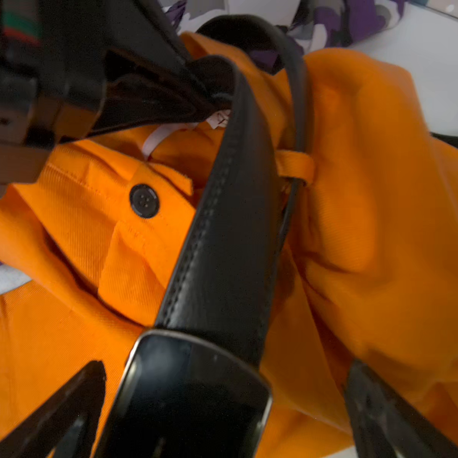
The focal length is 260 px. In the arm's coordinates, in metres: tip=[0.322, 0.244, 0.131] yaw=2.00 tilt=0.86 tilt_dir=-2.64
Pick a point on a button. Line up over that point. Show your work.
Button: at (144, 199)
Spot straight below the gripper: (238, 355)
Offset right in the picture ≈ -0.050 m
Offset up in the picture ≈ 0.079 m
Picture right, in the arm's axes = (cos(yaw), sin(yaw)) = (cos(2.00), sin(2.00)) = (-0.416, 0.909)
Picture up, in the arm's axes = (-sin(yaw), cos(yaw)) = (-0.909, -0.416)
Move = offset right * picture right + offset up * picture up = -0.050 * (-0.416, 0.909) + 0.079 * (-0.909, -0.416) = (-0.051, -0.078) m
Goal = tip + move = (0.322, 0.244) + (-0.051, -0.078) = (0.271, 0.166) m
Length of the move = sqrt((-0.051)^2 + (-0.078)^2) = 0.093 m
Lined up before moving (within 0.02 m)? 0.093 >= 0.02, so no
